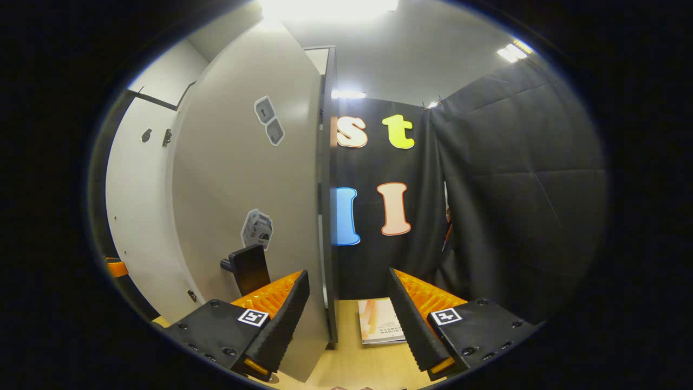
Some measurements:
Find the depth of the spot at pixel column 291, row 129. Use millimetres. 205 millimetres.
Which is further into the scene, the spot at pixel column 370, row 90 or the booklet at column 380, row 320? The spot at pixel column 370, row 90.
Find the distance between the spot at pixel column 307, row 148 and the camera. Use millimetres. 254 millimetres.
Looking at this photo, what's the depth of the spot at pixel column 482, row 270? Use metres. 0.541 metres.
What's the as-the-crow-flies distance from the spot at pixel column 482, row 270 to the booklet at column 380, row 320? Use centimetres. 51.3 centimetres.
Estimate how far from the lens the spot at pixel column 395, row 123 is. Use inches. 39.5 inches.
